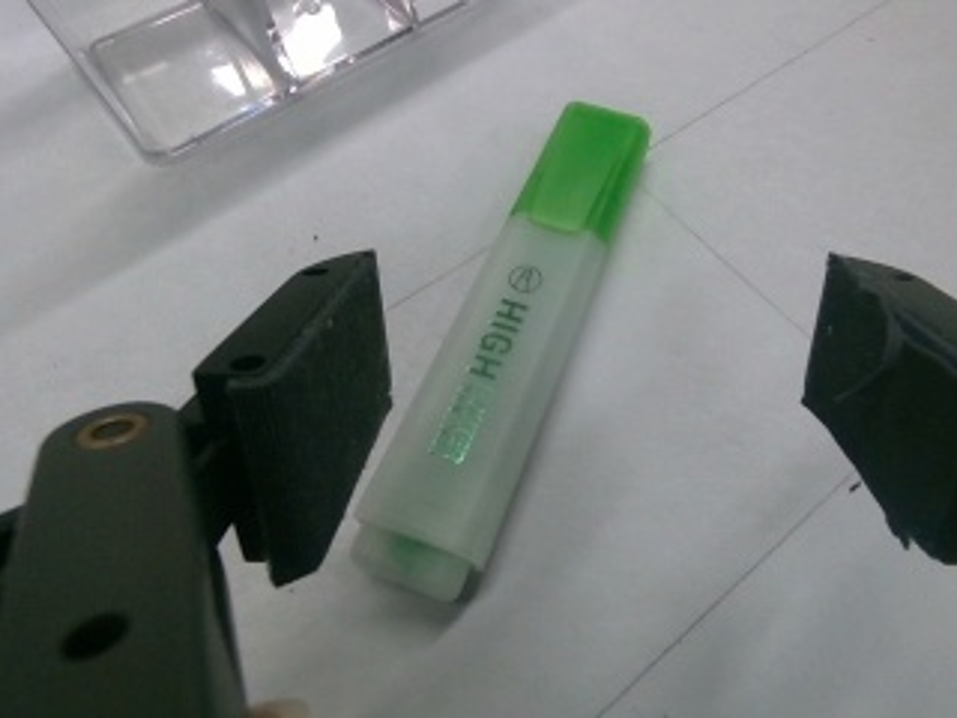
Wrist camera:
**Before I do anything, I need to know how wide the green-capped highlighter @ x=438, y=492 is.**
Around 2.4 cm

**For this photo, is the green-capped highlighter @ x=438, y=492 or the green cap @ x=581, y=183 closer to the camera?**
The green-capped highlighter

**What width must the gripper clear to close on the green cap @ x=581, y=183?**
Around 2.3 cm

